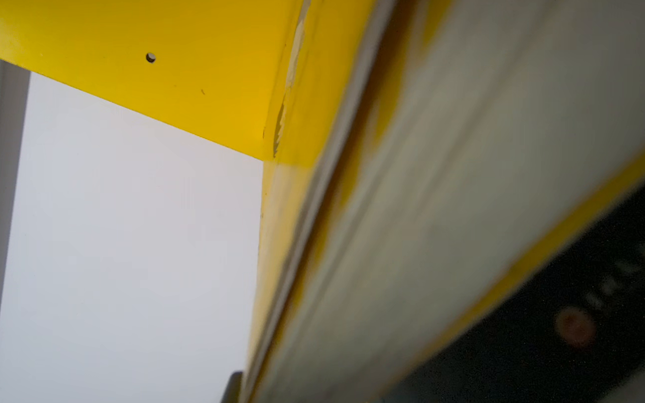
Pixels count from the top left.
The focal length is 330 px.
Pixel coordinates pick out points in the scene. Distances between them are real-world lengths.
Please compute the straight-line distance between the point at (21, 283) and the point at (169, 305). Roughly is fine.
15 centimetres
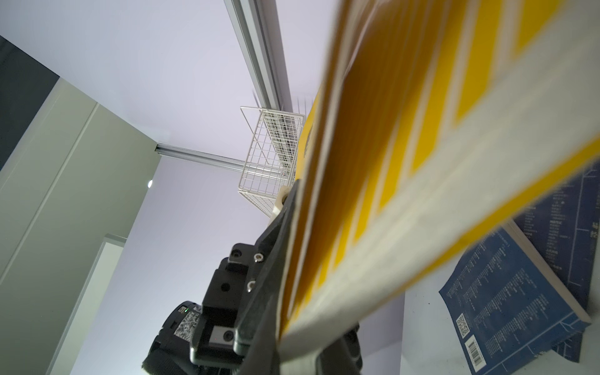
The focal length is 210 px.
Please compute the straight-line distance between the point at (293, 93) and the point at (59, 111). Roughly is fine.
184 centimetres
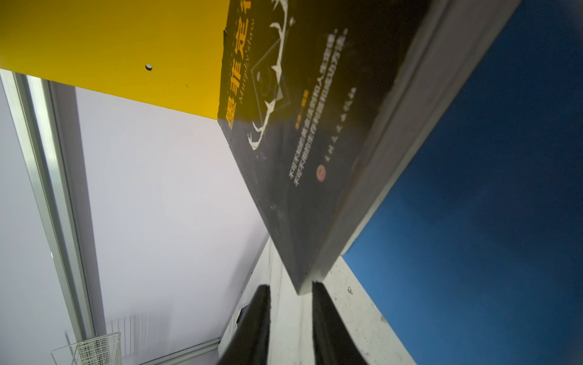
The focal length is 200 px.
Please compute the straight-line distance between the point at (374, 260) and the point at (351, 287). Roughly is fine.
22 centimetres
